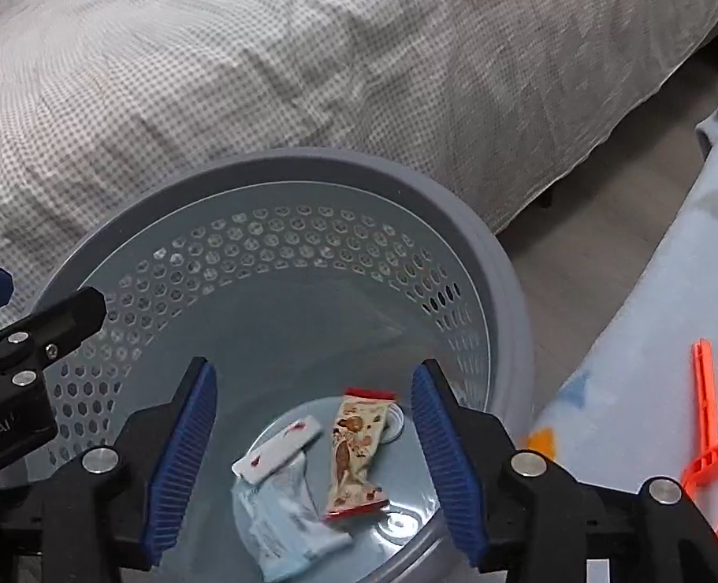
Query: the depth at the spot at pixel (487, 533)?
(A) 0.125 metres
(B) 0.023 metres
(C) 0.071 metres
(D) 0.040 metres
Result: C
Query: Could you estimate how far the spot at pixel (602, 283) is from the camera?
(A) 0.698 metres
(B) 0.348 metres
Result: A
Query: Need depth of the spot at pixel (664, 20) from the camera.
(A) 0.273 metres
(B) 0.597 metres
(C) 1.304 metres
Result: B
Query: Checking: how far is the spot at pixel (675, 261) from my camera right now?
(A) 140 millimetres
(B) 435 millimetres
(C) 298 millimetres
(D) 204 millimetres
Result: D
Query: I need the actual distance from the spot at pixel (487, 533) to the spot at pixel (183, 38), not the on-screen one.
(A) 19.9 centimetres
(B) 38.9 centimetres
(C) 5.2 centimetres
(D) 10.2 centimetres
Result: B
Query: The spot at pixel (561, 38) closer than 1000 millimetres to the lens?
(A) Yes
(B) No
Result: A
